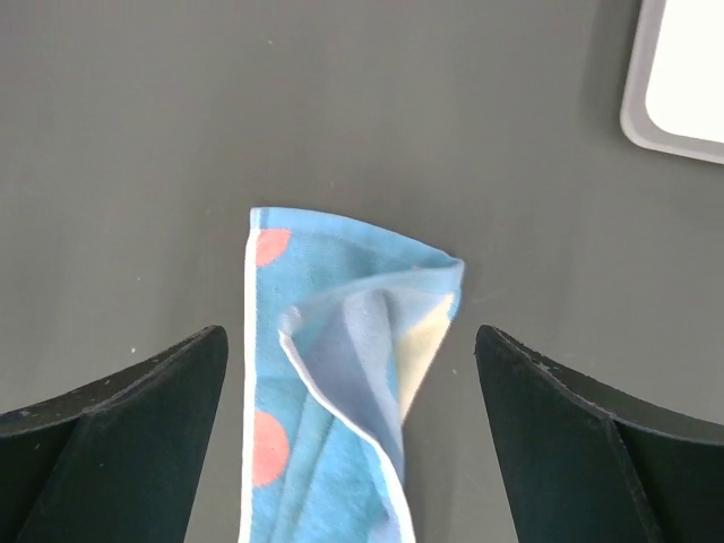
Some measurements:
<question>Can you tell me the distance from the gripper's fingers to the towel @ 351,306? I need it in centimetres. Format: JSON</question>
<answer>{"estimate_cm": 8.8}</answer>
